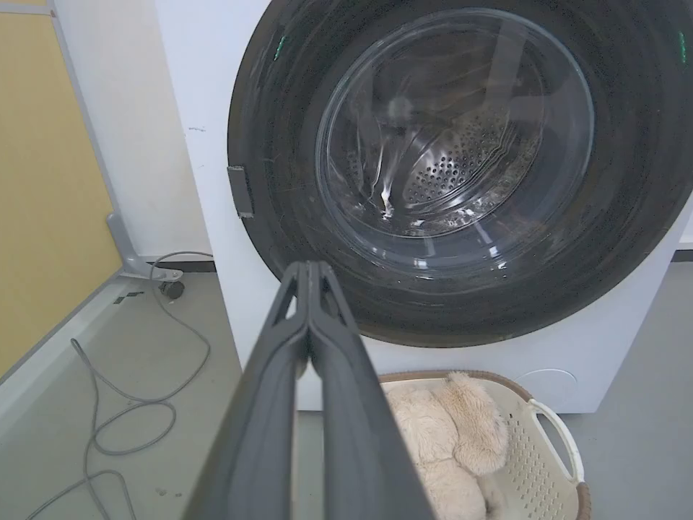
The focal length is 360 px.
- the surface at (527, 48)–the door seen at (637, 180) distance: 18 centimeters
- the door seen at (637, 180) depth (from camera): 38 centimeters
- estimated depth of the surface at (476, 146): 44 centimeters
- the surface at (299, 201) distance from viewpoint: 43 centimeters
- the surface at (9, 142) camera range: 67 centimeters
- camera range to the surface at (201, 97): 38 centimeters
